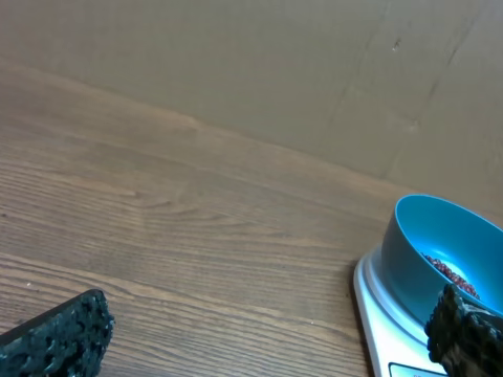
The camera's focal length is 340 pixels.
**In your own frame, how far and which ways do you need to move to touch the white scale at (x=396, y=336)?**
107 mm to the right, 180 mm down, 145 mm forward

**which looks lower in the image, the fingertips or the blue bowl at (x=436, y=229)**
the fingertips

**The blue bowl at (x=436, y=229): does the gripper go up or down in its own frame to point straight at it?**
down

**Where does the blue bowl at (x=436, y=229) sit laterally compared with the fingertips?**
185 mm to the right

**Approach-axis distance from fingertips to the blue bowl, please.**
about 265 mm

